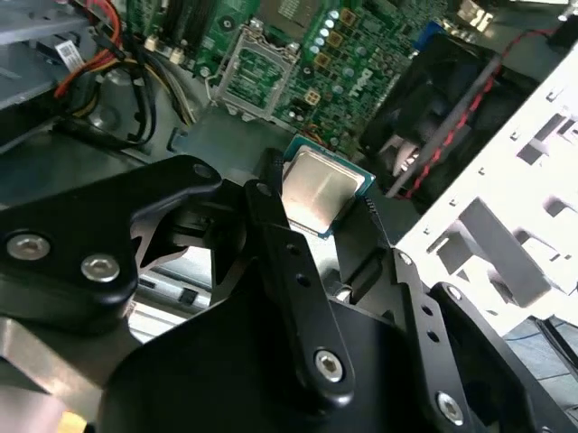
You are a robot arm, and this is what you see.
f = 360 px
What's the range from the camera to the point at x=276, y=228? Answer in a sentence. The image puts the point at x=276, y=228 at a depth of 94 millimetres.
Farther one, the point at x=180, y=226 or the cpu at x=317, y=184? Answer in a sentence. Comparing the point at x=180, y=226 with the cpu at x=317, y=184, the object at greater depth is the cpu at x=317, y=184.
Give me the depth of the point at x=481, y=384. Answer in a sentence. The image puts the point at x=481, y=384 at a depth of 93 millimetres.
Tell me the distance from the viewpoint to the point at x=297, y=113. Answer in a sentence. From the lens, the point at x=297, y=113 is about 322 millimetres away.
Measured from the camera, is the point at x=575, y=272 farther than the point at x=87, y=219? yes
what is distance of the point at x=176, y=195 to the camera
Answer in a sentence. The distance from the camera to the point at x=176, y=195 is 93 millimetres.
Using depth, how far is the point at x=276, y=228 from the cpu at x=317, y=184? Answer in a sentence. The distance from the point at x=276, y=228 to the cpu at x=317, y=184 is 57 millimetres.
